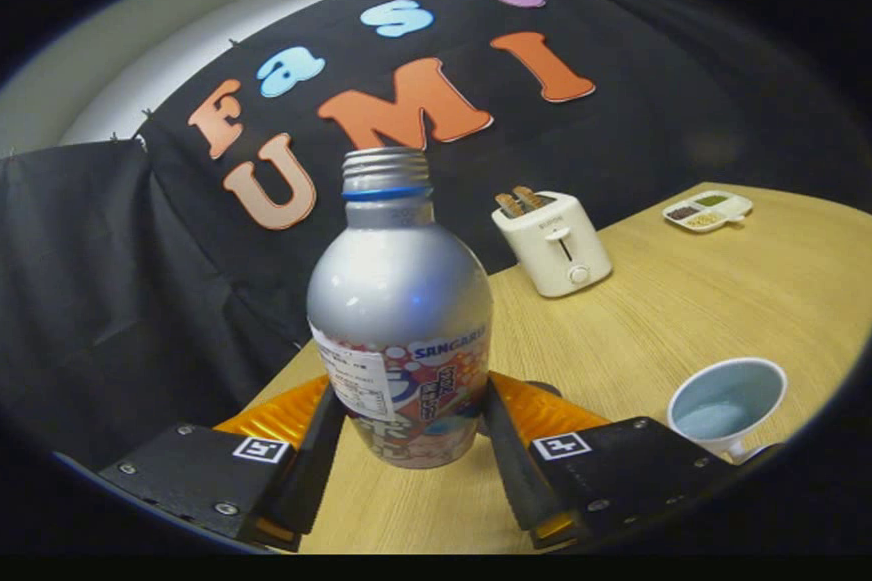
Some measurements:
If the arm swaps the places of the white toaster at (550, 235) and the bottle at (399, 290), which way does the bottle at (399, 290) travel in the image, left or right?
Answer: right
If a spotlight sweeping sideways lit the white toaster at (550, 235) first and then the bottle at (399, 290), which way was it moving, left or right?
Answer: left
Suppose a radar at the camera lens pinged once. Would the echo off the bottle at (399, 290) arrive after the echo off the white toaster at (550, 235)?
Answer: no
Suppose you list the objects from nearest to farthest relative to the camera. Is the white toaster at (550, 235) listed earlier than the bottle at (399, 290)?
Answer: no
